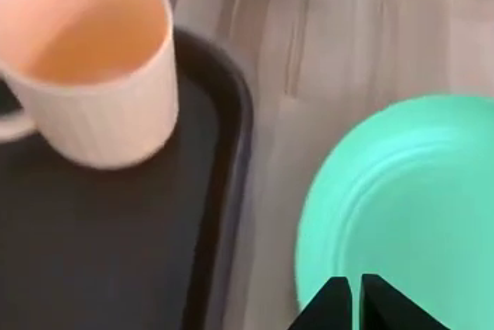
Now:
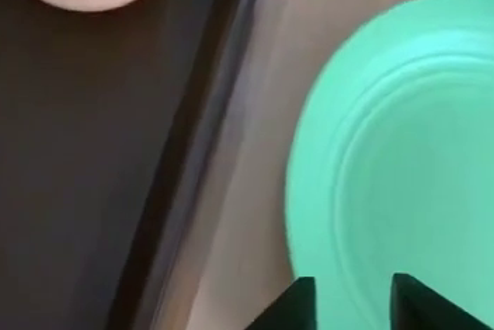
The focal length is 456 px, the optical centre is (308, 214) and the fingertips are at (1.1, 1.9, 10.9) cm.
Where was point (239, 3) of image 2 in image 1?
[240, 133]
